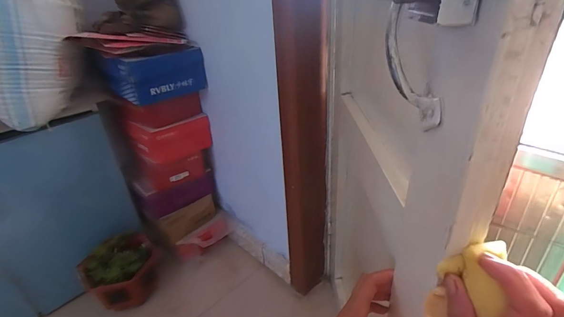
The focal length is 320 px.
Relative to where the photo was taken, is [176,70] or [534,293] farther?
[176,70]

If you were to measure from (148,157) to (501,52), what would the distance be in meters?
0.957

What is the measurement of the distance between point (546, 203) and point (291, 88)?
1.805 feet

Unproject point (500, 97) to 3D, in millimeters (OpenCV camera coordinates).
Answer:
(141, -39, 206)

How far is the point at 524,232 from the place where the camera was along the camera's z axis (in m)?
0.659

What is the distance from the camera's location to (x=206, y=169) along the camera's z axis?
3.667 ft

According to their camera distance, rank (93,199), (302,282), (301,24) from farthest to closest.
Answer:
(93,199) > (302,282) > (301,24)

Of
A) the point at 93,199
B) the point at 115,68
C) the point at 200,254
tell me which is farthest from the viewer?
the point at 93,199

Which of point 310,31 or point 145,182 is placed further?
point 145,182

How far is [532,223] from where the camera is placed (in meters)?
0.641

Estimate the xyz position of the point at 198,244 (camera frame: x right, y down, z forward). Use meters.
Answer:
(-0.302, 0.314, 1.158)

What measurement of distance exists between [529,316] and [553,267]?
572 millimetres

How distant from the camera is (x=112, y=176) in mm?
1301

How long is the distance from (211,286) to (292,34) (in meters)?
0.813

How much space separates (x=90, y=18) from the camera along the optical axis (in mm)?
940

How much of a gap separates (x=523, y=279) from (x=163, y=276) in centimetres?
106.7

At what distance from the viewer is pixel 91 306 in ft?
3.245

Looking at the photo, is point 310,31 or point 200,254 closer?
point 310,31

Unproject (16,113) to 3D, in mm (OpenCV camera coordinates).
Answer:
(-647, -109, 778)

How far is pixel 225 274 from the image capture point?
108.4 centimetres

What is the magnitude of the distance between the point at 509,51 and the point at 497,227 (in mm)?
637

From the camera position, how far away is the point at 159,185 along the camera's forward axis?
101.9cm

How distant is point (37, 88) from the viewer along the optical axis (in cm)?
80.2
